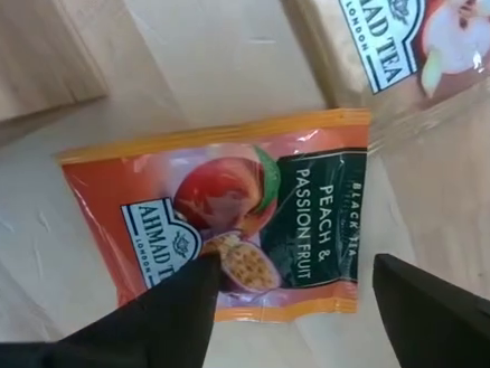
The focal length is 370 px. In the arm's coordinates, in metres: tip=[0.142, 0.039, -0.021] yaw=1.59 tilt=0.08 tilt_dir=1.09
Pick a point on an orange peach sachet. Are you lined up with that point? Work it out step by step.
Orange peach sachet: at (235, 228)
Where the gripper would land: (294, 263)
Gap right in the image ~ -0.017 m
Gap up in the image ~ 0.018 m
Image right, in the arm's axes = (cos(yaw), sin(yaw)) = (cos(1.59), sin(1.59)) = (-0.019, 1.000)
Image up, in the arm's axes = (-sin(yaw), cos(yaw)) = (-1.000, -0.019)
Move = gap right * image right + gap up * image up = -0.017 * (-0.019, 1.000) + 0.018 * (-1.000, -0.019) = (-0.018, -0.017) m
Target = tip + move = (0.142, 0.039) + (-0.018, -0.017) = (0.124, 0.022) m
Distance to move = sqrt((-0.018)**2 + (-0.017)**2) = 0.025 m
Lined up (within 0.02 m)? 0.025 >= 0.02, so no
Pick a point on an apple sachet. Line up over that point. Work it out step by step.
Apple sachet: at (461, 32)
Where the gripper would land: (294, 263)
Gap right in the image ~ 0.034 m
Gap up in the image ~ 0.063 m
Image right, in the arm's axes = (cos(yaw), sin(yaw)) = (cos(1.59), sin(1.59)) = (-0.019, 1.000)
Image up, in the arm's axes = (-sin(yaw), cos(yaw)) = (-1.000, -0.019)
Move = gap right * image right + gap up * image up = 0.034 * (-0.019, 1.000) + 0.063 * (-1.000, -0.019) = (-0.064, 0.033) m
Target = tip + move = (0.142, 0.039) + (-0.064, 0.033) = (0.078, 0.072) m
Distance to move = sqrt((-0.064)**2 + 0.033**2) = 0.072 m
Lined up before the move (within 0.02 m)? 0.072 >= 0.02, so no
